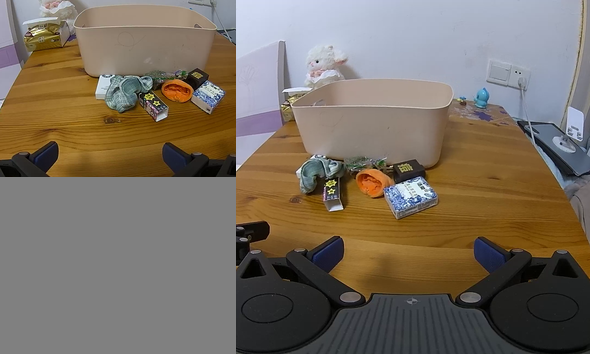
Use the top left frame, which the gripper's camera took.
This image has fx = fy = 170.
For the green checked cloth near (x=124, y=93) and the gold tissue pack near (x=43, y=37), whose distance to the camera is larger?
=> The gold tissue pack, it's more distant.
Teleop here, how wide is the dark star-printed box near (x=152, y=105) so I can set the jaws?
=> roughly 3.1 cm
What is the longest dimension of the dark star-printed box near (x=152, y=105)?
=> I'd guess 5.8 cm.
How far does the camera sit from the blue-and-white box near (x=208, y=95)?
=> It's 27.4 cm away.
